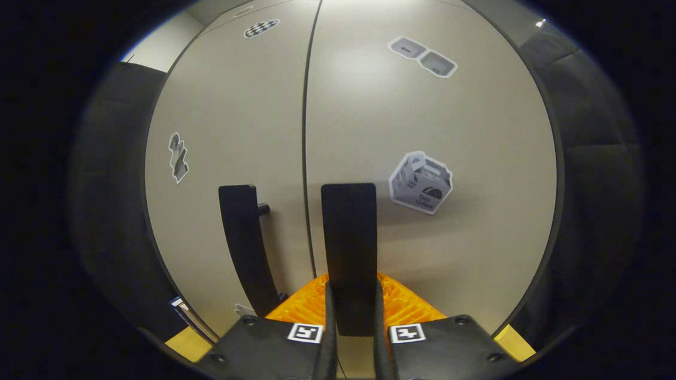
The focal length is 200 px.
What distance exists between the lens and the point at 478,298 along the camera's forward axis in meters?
0.12

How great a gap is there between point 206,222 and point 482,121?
0.891ft

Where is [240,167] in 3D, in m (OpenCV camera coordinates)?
(-0.083, -0.021, 0.147)

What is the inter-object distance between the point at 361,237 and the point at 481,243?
0.359ft

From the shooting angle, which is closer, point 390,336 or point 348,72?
point 390,336

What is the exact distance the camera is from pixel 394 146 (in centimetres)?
12.8

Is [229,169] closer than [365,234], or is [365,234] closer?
[365,234]

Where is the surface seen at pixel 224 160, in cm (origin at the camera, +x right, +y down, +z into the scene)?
(-10.3, -3.0, 14.9)

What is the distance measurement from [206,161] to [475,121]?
24.1cm

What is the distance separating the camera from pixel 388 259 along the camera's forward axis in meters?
0.13

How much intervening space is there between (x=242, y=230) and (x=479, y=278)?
0.664 ft

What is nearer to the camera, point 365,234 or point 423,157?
point 365,234

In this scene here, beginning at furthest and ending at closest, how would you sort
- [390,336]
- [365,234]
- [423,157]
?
[423,157] → [365,234] → [390,336]

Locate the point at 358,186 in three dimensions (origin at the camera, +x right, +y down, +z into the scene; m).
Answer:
(0.011, -0.002, 0.100)

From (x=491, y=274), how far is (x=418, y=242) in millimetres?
97

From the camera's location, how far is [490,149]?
116 mm

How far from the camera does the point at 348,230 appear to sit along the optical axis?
0.10 metres

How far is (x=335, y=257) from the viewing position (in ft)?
0.35

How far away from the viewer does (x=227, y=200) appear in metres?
0.11

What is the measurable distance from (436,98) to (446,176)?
7.1cm

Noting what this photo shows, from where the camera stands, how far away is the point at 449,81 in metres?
0.12

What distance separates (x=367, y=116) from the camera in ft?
0.42

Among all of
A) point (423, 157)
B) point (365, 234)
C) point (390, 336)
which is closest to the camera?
point (390, 336)
